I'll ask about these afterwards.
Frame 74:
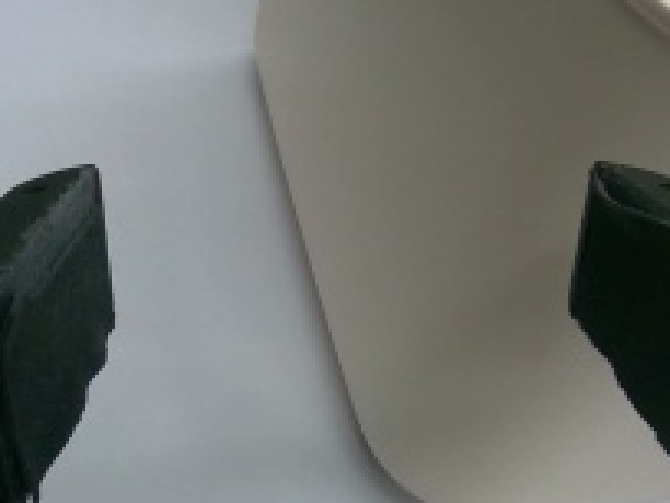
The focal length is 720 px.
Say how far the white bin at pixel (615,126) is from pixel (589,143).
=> 0.006 m
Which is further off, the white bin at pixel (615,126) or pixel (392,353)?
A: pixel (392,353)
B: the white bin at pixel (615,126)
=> A
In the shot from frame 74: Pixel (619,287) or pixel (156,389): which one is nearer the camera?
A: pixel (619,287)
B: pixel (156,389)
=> A
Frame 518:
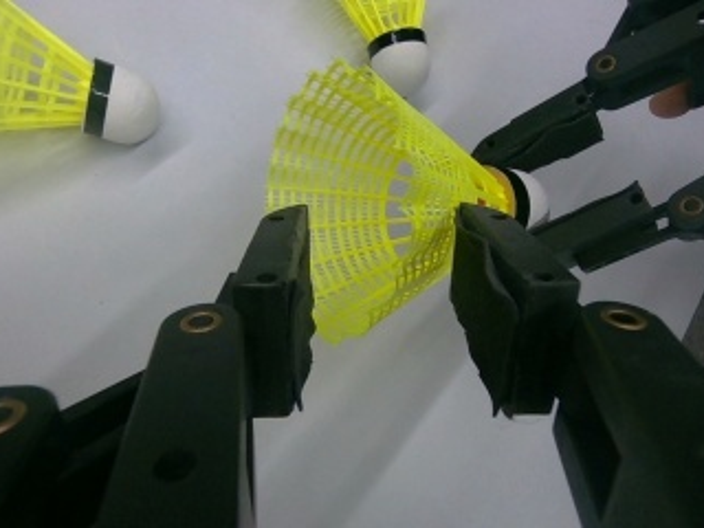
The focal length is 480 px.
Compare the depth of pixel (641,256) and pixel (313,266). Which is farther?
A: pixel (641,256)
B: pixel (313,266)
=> A
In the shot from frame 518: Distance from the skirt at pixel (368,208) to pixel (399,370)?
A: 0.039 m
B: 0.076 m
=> B
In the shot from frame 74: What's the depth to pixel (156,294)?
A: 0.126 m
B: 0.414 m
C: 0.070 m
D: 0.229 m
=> D
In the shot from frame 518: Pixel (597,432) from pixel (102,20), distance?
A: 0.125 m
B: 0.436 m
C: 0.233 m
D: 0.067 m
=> C
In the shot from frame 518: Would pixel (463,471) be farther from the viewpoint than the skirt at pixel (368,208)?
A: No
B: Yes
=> B
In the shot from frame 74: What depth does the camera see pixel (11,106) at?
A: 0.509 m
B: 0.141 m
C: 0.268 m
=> C
